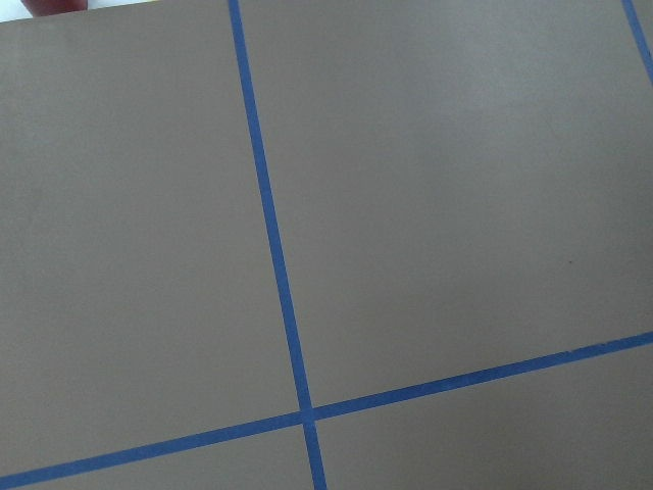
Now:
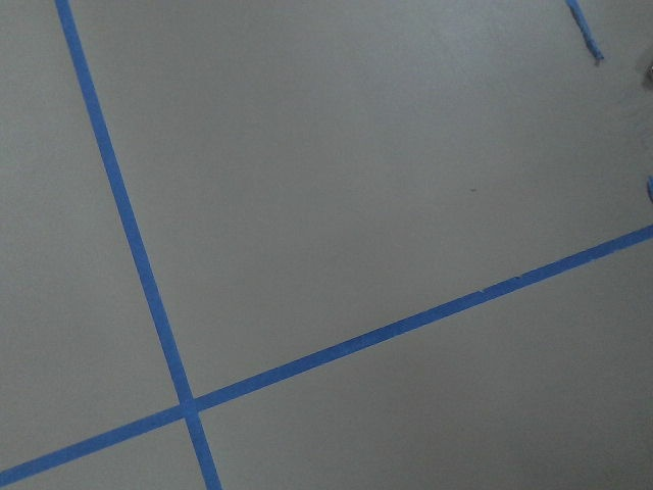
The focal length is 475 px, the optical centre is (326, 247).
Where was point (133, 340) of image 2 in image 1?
[263, 345]
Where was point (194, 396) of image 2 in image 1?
[313, 406]
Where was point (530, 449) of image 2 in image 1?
out of view
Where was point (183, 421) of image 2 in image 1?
[301, 426]
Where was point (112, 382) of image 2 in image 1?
[242, 381]
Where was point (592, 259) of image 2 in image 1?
out of view
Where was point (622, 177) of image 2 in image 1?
out of view
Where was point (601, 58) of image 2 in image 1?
out of view
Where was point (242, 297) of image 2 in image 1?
[366, 316]
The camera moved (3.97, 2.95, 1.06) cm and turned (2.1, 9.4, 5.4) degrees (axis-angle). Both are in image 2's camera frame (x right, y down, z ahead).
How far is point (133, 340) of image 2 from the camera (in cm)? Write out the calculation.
In image 1: (263, 345)
Lens distortion: small
Corrected for the turn = (263, 345) rotated by (-2.1, -9.4, -5.4) degrees = (191, 377)
Parallax in x = 191 - 133 = 58 px
Pixels from centre = 191 - 326 = -135 px
Depth = (focal length × move right - pixels from centre × move ahead) / parallax = (475 × 3.97 - (-135) × 1.06) / 58 = (1885.75 - (-143.1)) / 58 = 2028.85 / 58 = 35.0 cm
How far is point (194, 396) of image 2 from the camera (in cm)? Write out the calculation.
In image 1: (313, 406)
Lens distortion: small
Corrected for the turn = (313, 406) rotated by (-2.1, -9.4, -5.4) degrees = (250, 433)
Parallax in x = 250 - 194 = 56 px
Pixels from centre = 250 - 326 = -76 px
Depth = (focal length × move right - pixels from centre × move ahead) / parallax = (475 × 3.97 - (-76) × 1.06) / 56 = (1885.75 - (-80.56)) / 56 = 1966.31 / 56 = 35.1 cm
